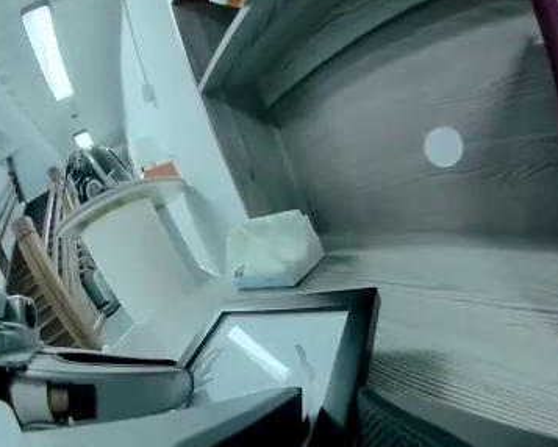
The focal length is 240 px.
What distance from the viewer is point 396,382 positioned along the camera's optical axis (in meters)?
0.107

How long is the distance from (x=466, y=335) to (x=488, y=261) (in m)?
0.107

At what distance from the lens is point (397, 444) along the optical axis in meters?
0.049

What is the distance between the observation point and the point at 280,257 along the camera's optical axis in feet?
0.972

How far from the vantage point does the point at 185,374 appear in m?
0.132

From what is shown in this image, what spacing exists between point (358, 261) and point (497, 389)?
22.7 cm

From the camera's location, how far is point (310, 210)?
1.677 feet

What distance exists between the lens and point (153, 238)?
33.75 inches

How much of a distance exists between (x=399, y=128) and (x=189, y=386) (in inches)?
13.76

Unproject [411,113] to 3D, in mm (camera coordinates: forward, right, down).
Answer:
(261, 156, -145)

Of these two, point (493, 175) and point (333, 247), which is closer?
point (493, 175)

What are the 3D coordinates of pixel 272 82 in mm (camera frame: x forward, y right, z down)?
(430, -19, -262)

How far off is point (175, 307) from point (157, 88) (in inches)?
47.09

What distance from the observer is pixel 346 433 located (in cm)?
7.6

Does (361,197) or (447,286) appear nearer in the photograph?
(447,286)

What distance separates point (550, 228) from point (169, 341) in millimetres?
491

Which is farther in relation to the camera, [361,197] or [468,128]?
[361,197]

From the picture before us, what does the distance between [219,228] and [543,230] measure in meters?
1.176

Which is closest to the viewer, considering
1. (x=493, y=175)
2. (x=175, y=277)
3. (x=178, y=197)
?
(x=493, y=175)

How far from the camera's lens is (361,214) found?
0.392 metres

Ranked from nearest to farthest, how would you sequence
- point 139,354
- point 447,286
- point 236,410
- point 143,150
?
point 236,410 < point 447,286 < point 139,354 < point 143,150

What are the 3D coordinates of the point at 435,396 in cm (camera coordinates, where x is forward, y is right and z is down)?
(8.6, 8.2, 9.1)

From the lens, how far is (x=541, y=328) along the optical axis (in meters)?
0.081
